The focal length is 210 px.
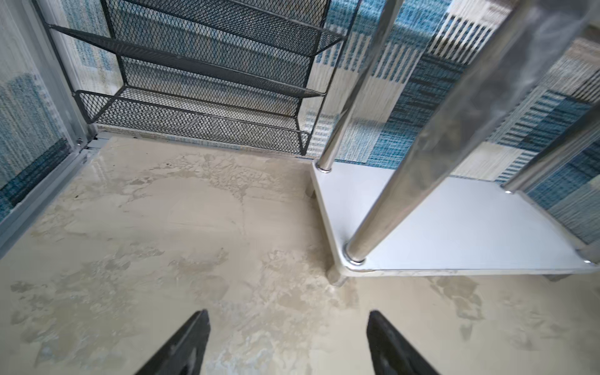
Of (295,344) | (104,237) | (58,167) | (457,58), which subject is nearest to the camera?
(295,344)

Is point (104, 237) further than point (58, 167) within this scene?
No

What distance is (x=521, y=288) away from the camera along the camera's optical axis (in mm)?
372

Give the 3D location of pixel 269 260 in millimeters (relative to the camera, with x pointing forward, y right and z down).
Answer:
(298, -26, 106)

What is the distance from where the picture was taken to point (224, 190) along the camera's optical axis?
371 mm

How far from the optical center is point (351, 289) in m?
0.297

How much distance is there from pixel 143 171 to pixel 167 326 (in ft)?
0.797

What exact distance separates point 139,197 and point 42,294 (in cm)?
14.0

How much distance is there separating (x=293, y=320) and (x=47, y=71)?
504 mm

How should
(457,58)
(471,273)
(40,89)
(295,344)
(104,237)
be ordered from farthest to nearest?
(457,58) → (40,89) → (471,273) → (104,237) → (295,344)

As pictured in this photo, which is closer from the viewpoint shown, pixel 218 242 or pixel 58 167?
pixel 218 242

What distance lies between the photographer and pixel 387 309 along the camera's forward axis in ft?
0.948

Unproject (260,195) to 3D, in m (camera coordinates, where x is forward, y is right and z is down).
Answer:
(0.383, -0.050, 0.025)

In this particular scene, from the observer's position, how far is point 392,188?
187 millimetres

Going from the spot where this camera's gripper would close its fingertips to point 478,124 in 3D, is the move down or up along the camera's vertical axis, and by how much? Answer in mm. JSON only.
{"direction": "up", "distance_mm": 85}

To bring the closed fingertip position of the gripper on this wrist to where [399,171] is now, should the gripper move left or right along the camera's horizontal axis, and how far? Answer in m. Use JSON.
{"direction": "right", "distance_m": 0.097}

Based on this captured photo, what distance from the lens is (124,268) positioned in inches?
9.87

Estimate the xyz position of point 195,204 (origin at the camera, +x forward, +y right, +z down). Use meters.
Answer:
(0.338, -0.148, 0.036)

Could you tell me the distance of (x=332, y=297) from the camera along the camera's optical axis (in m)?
0.283

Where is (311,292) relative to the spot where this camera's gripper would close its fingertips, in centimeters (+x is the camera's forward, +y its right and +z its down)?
(18.7, 3.2, 8.8)

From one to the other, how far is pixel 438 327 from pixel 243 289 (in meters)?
0.271

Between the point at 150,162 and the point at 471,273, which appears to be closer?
the point at 471,273

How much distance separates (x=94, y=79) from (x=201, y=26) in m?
0.199

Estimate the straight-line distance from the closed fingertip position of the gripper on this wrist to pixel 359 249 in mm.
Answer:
164

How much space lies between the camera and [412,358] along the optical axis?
0.218 ft

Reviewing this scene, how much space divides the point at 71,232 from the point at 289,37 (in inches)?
16.28

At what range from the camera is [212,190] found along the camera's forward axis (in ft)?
1.198
